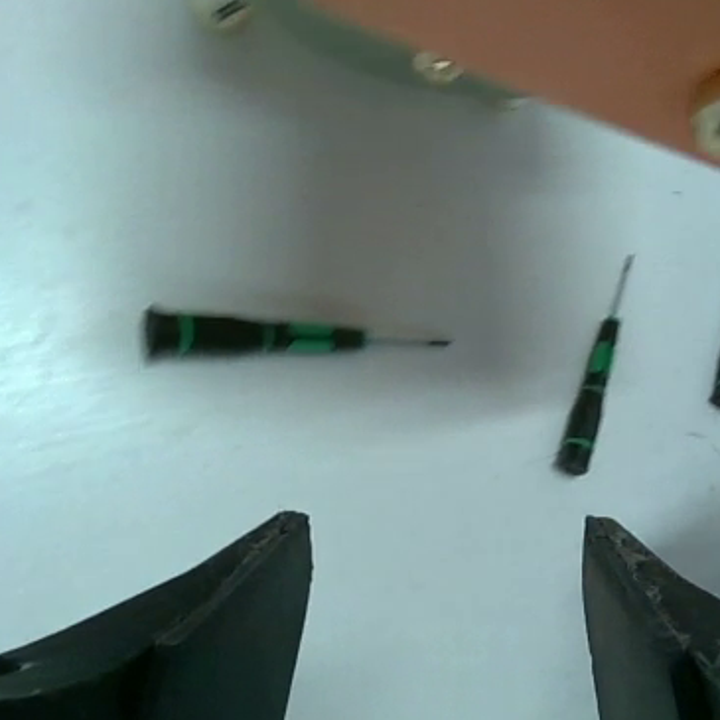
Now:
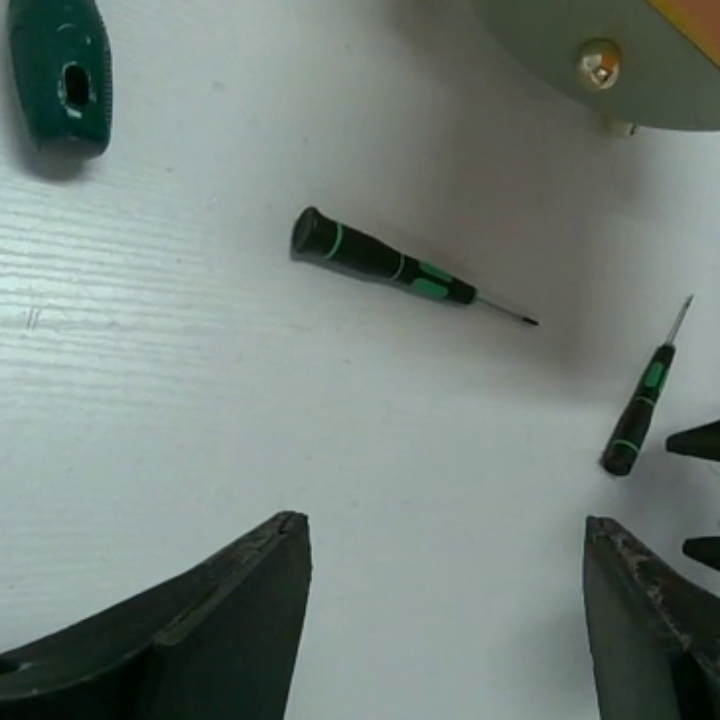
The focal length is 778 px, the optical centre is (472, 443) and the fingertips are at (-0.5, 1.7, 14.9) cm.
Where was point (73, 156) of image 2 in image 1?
out of view
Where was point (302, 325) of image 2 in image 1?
[176, 427]
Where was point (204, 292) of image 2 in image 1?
[55, 428]
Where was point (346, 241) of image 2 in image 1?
[199, 331]
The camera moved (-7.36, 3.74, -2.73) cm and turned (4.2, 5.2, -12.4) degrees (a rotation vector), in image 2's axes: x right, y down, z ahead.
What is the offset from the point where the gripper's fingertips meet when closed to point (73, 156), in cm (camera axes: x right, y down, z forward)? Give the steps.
Same point in image 1: out of view, so can't triangulate
Depth by eye ~ 26.1 cm
Right of the camera ~ -13.5 cm
Down from the camera ~ -9.8 cm
Offset = (right, down, depth) - fingertips = (-13.5, -9.8, 26.1) - (-0.5, 1.7, 14.9) = (-13.0, -11.5, 11.2) cm
Is that point where the fingertips would close? no
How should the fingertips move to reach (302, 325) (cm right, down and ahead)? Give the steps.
Same point in image 1: (176, 427)
Lens distortion: small
Without the rotation = (176, 427) rotated by (-4.2, -5.2, 12.4) degrees = (98, 411)
Shift in x = 98 - 302 = -204 px
Pixels from centre = 98 - 472 = -374 px
Depth = (focal length * move right - pixels from centre * move ahead) / shift = (778 * (-7.36) - (-374) * (-2.73)) / (-204) = (-5726.08 - 1021.02) / (-204) = -6747.1 / (-204) = 33.1 cm
Right of the camera = (x - centre x) * depth / focal length = (302 - 472) * 33.1 / 778 = -7.2 cm
Down from the camera = (y - centre y) * depth / focal length = (325 - 443) * 33.1 / 778 = -5.0 cm
Offset = (right, down, depth) - fingertips = (-7.2, -5.0, 33.1) - (-0.5, 1.7, 14.9) = (-6.7, -6.7, 18.2) cm
Is that point where the fingertips would close? no
